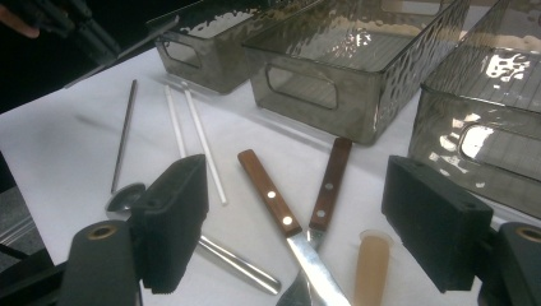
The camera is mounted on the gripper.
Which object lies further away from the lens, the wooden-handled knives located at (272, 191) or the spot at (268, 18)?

spot at (268, 18)

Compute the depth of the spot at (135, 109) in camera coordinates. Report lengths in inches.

14.8

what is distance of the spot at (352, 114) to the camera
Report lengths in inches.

9.5

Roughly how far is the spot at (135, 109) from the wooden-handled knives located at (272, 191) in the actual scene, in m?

0.258

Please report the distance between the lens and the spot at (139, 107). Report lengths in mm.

377

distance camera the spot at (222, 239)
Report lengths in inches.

8.3

